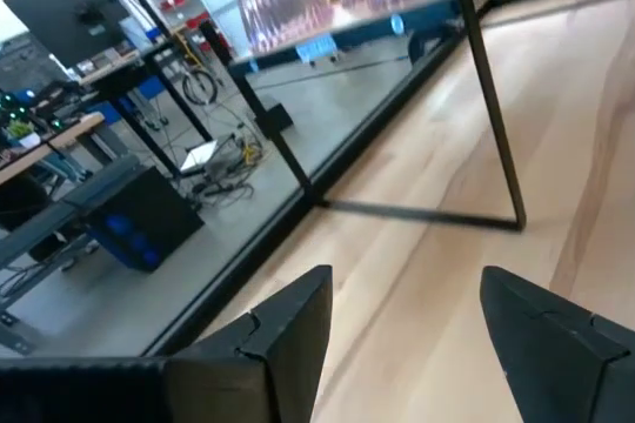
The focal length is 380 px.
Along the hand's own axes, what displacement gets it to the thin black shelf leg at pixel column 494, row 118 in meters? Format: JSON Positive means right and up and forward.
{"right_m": 0.052, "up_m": 0.036, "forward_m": 0.105}

